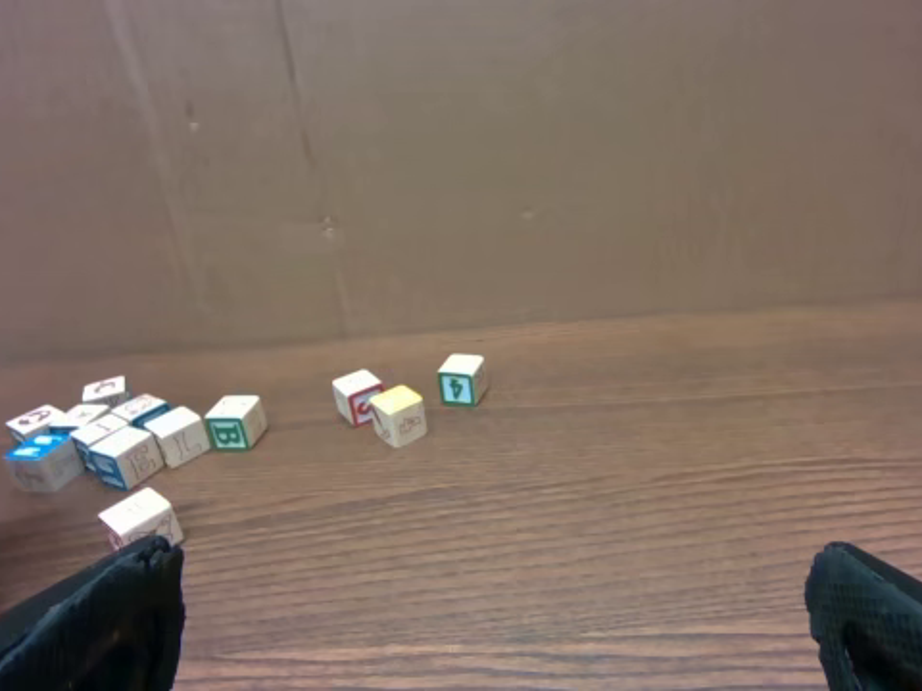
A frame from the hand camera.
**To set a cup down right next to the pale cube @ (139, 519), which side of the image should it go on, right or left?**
left

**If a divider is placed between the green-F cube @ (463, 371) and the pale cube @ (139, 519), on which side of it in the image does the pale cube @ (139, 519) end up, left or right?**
left

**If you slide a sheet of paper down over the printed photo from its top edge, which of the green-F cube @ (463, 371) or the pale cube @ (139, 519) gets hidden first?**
the green-F cube

